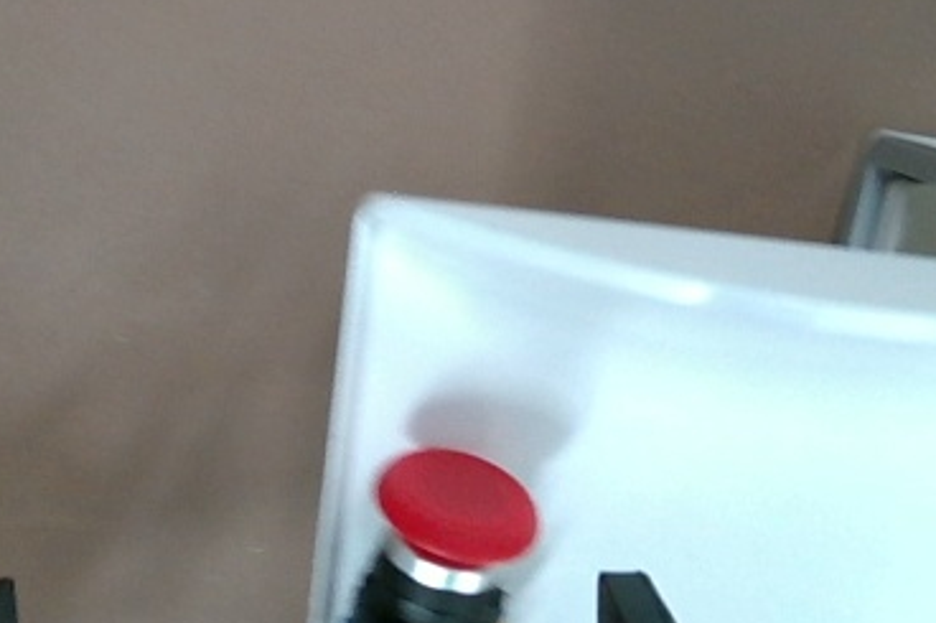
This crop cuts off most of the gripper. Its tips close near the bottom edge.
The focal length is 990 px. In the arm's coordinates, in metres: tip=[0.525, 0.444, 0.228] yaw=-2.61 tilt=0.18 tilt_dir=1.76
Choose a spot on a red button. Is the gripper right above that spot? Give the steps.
Red button: pixel (454, 504)
Spot straight below the gripper: (339, 415)
Gap right in the picture ≈ 0.026 m
Gap up in the picture ≈ -0.013 m
Picture right, in the arm's axes = (cos(yaw), sin(yaw)) = (cos(-2.61), sin(-2.61)) = (-0.862, -0.507)
Picture up, in the arm's axes = (-sin(yaw), cos(yaw)) = (0.507, -0.862)
Move = gap right × picture right + gap up × picture up = 0.026 × (-0.862, -0.507) + (-0.013) × (0.507, -0.862) = (-0.029, -0.002) m
New position = tip + move = (0.525, 0.444) + (-0.029, -0.002) = (0.496, 0.442) m
Distance to move = √((-0.029)² + (-0.002)²) = 0.029 m
Lined up (within 0.02 m)? 0.029 ≥ 0.02, so no
